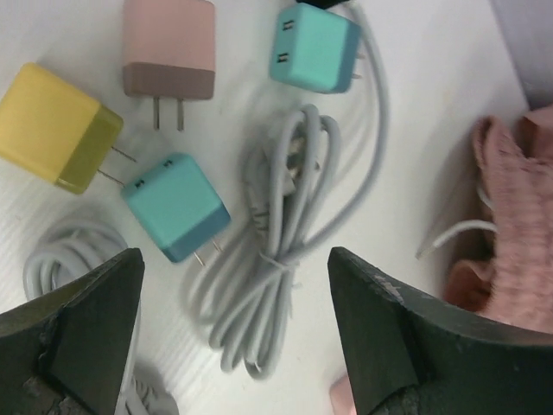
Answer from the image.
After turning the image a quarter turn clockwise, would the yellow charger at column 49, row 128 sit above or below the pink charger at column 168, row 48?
Above
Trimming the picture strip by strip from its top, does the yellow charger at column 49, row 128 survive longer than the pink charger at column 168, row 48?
Yes
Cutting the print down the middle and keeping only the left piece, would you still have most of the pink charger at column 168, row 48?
Yes
